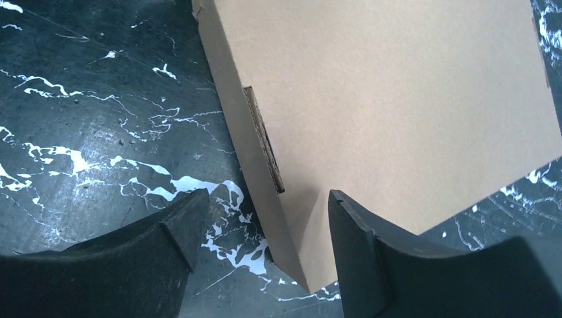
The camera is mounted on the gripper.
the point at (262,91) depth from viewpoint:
15.2 cm
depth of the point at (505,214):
30.5 cm
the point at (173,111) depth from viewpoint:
20.1 cm
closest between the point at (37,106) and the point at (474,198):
the point at (37,106)
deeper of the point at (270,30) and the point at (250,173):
the point at (250,173)
